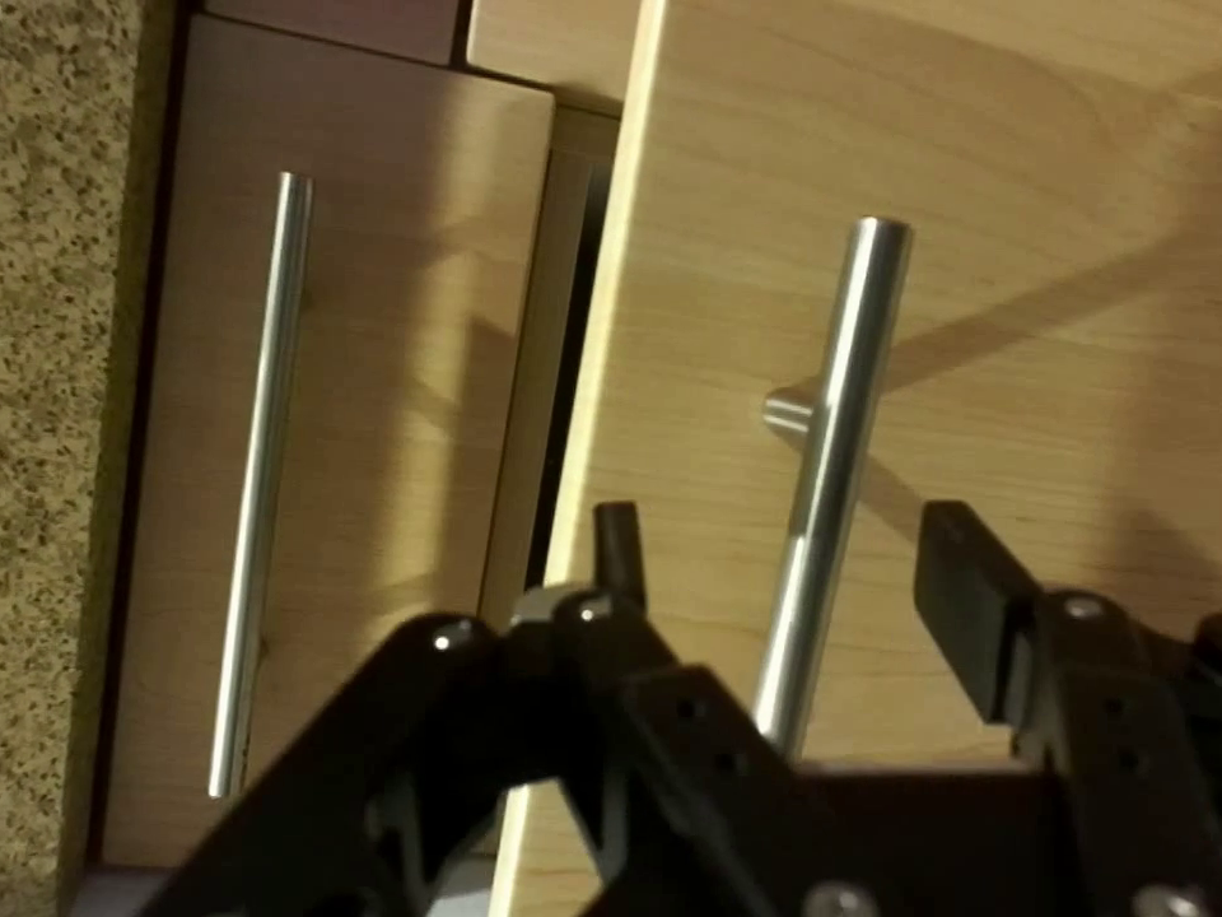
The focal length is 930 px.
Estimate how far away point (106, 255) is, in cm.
28.1
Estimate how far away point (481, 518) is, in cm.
35.1
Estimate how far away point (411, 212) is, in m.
0.327
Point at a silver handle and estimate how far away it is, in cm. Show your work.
Location: (266, 437)
Opposite edges: (222, 797), (298, 175)
Size in pixels = √((298 - 222)² + (797 - 175)²) = 627 px
Physical size ≈ 20.6 cm
Distance = focal length · physical size / size in pixels = 930 · 20.6 / 627 = 30.6 cm
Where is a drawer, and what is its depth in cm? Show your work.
Location: (419, 144)
Opposite edges: (142, 438), (496, 480)
Size in pixels = √((496 - 142)² + (480 - 438)²) = 356 px
Physical size ≈ 12.2 cm
Distance = focal length · physical size / size in pixels = 930 · 12.2 / 356 = 31.9 cm
